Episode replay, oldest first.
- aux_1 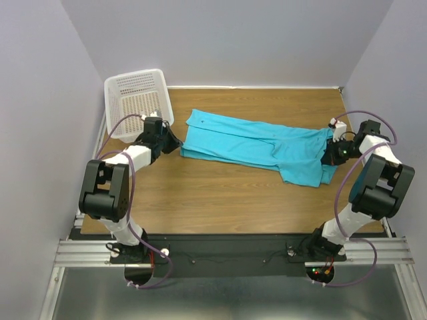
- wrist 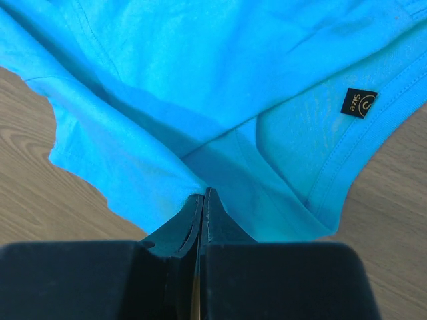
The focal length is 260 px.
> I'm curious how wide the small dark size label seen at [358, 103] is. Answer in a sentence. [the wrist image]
That'd be about 1.5 centimeters.
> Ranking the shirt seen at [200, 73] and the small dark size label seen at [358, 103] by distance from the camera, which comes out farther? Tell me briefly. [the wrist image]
Probably the shirt.
